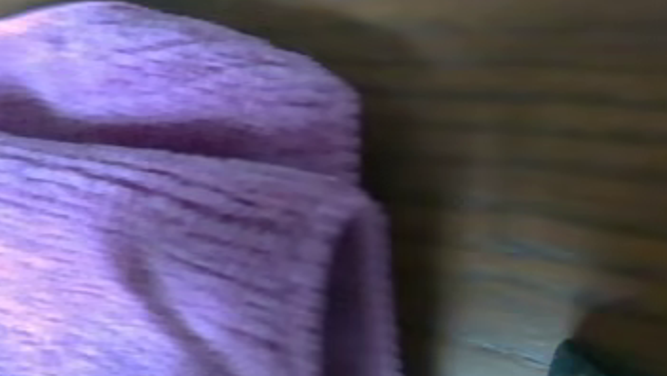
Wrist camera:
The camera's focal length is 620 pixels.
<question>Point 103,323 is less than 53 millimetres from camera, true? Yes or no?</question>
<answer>No.</answer>
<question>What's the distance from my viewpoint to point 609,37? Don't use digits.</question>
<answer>Ninety-nine millimetres.</answer>
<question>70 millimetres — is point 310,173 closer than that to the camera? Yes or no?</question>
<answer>No.</answer>
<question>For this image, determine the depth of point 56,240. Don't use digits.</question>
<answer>One hundred twenty-seven millimetres.</answer>
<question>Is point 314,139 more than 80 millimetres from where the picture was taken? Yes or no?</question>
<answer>Yes.</answer>
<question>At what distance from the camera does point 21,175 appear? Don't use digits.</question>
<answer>One hundred thirty-one millimetres.</answer>
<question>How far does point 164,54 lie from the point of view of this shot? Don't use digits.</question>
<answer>One hundred twenty-four millimetres.</answer>
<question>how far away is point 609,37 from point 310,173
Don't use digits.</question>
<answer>Fifty-one millimetres.</answer>
